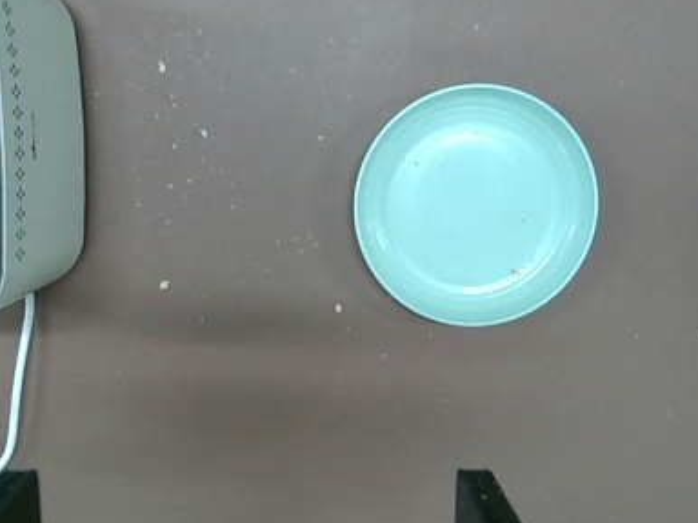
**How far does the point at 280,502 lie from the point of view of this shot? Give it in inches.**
Close to 25.0 inches.

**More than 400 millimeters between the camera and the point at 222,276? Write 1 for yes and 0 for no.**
1

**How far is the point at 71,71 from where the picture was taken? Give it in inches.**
Depth: 21.0 inches.

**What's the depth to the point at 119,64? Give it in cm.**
Estimated at 56.4 centimeters.

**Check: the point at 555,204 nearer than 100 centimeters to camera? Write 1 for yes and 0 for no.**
1

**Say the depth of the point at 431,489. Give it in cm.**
Close to 64.0 centimeters.

